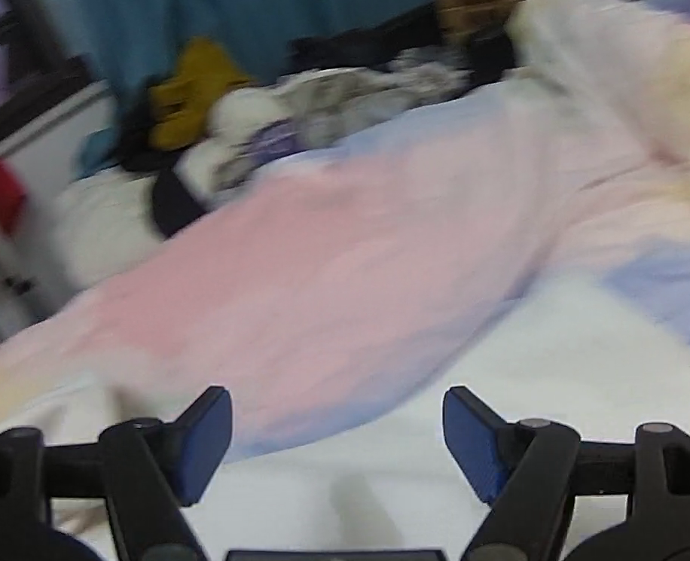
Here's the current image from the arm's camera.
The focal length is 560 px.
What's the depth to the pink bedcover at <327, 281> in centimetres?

45.3

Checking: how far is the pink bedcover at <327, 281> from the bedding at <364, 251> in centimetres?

4.0

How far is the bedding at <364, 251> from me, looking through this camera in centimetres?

46.2

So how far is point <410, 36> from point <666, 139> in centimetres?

123.4

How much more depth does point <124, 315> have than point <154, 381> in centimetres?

8.5

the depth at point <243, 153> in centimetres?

109.3

